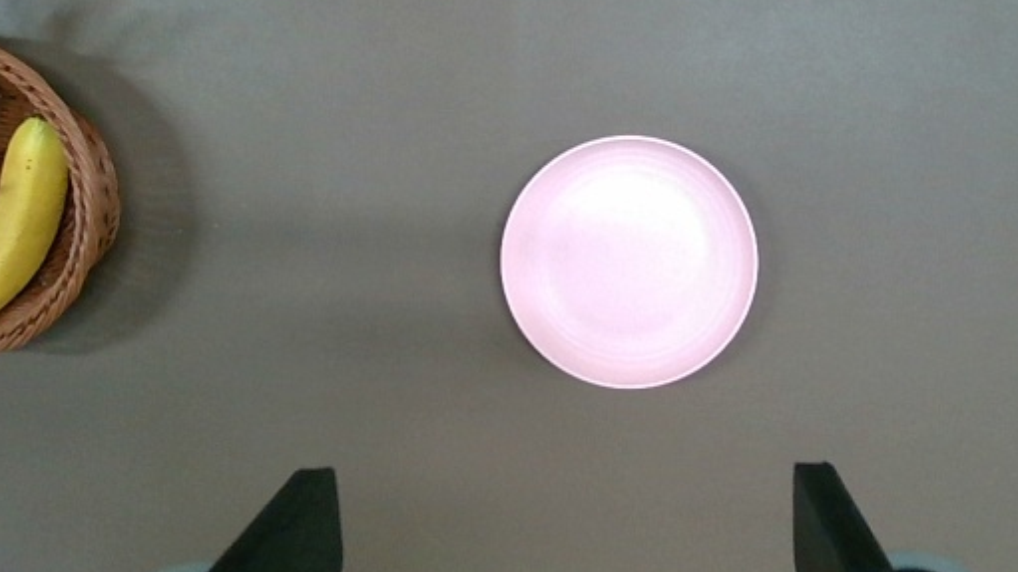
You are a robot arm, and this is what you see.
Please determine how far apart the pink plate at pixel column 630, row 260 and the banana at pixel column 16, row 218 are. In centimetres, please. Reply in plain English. Straight-line distance, the pink plate at pixel column 630, row 260 to the banana at pixel column 16, row 218: 46.1 cm.
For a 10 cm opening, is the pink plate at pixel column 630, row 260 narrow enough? No.
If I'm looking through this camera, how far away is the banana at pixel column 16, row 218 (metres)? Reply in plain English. The range from the camera to the banana at pixel column 16, row 218 is 0.569 m.
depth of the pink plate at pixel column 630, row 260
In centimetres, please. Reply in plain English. The pink plate at pixel column 630, row 260 is at a depth of 60.4 cm.
